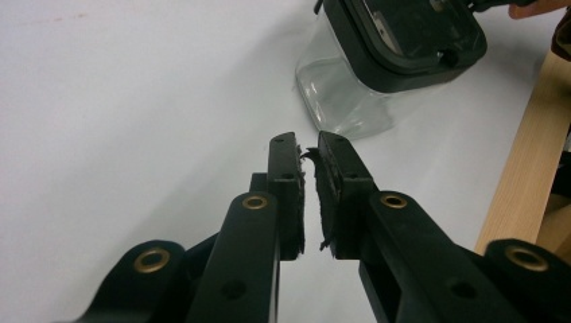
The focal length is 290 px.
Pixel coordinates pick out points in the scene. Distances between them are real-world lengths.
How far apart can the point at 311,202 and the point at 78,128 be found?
0.490 ft

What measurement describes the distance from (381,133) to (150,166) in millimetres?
166

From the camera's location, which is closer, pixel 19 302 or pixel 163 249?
pixel 163 249

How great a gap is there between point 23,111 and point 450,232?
0.286 metres

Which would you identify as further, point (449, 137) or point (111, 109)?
point (449, 137)

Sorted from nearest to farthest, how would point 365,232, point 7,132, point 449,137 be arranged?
point 365,232 → point 7,132 → point 449,137

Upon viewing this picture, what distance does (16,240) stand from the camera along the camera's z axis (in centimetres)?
14.6

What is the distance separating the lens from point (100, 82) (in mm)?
186

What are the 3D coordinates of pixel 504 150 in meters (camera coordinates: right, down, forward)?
(0.190, -0.010, 0.252)

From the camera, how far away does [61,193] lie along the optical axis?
0.519 ft

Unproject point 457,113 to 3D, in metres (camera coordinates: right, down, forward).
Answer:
(0.150, -0.042, 0.254)

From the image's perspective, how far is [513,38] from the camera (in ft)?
1.038

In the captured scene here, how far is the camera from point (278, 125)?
207 millimetres

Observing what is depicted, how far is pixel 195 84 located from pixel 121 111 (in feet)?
0.165

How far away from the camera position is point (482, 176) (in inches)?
9.25

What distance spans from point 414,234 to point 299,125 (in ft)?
0.510

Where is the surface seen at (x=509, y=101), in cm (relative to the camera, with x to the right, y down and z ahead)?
(21.4, -5.8, 27.7)

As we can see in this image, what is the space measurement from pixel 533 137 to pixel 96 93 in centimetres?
35.8

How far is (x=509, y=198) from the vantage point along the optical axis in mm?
233

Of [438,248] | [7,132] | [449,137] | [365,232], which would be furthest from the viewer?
[449,137]

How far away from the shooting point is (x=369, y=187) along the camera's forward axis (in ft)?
0.260

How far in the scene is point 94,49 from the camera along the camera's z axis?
194 mm

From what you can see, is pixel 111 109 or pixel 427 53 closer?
pixel 427 53
